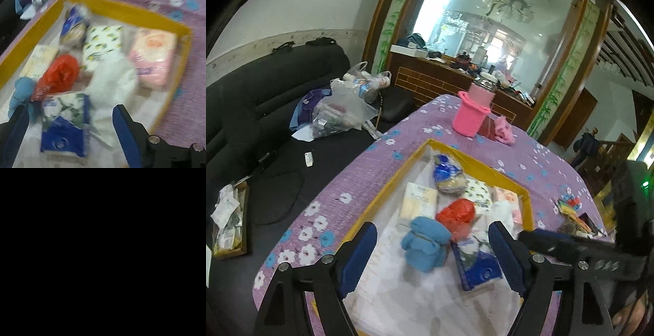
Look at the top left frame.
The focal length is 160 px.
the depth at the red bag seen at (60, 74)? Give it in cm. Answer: About 18.1 cm.
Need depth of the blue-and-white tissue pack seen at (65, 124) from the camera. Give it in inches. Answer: Depth: 6.6 in.
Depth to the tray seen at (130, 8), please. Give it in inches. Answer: That's 8.0 in.
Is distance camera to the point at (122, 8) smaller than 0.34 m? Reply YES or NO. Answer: YES
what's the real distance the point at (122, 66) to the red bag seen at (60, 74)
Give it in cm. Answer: ~7.2 cm
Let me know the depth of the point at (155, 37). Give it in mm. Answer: About 188 mm from the camera.
